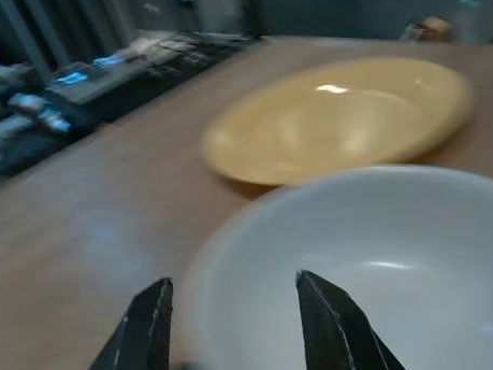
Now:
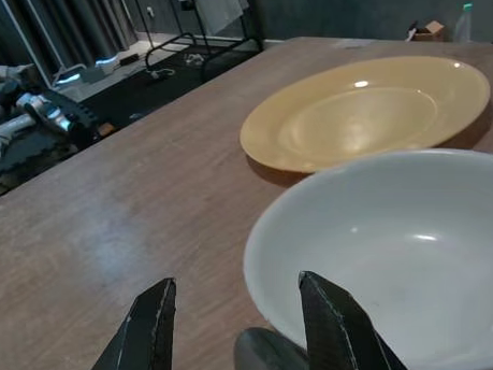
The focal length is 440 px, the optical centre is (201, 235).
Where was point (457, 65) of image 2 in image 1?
[439, 68]
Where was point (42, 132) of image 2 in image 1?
[35, 132]
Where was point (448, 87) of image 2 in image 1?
[428, 93]
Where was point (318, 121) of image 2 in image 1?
[291, 128]
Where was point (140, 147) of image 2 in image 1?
[111, 154]
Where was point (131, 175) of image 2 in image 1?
[98, 185]
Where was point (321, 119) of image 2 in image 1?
[295, 127]
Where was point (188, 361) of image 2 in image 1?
out of view
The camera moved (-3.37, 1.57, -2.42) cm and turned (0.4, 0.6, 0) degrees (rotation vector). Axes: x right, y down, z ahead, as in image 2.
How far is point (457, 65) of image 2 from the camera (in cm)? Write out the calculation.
Match in image 1: (439, 68)
Lens distortion: small
Without the rotation = (439, 68) rotated by (-0.4, -0.6, 0) degrees = (432, 72)
Parallax in x = 432 - 457 = -25 px
Pixels from centre = 432 - 201 = 231 px
Depth = (focal length * move right - pixels from centre * move ahead) / parallax = (440 * (-3.37) - 231 * (-2.42)) / (-25) = (-1482.8 - (-559.02)) / (-25) = -923.78 / (-25) = 37.0 cm
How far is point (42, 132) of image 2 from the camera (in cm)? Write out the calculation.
Match in image 1: (35, 132)
Lens distortion: small
Without the rotation = (35, 132) rotated by (-0.4, -0.6, 0) degrees = (30, 135)
Parallax in x = 30 - 42 = -12 px
Pixels from centre = 30 - 201 = -171 px
Depth = (focal length * move right - pixels from centre * move ahead) / parallax = (440 * (-3.37) - (-171) * (-2.42)) / (-12) = (-1482.8 - 413.82) / (-12) = -1896.62 / (-12) = 158.1 cm
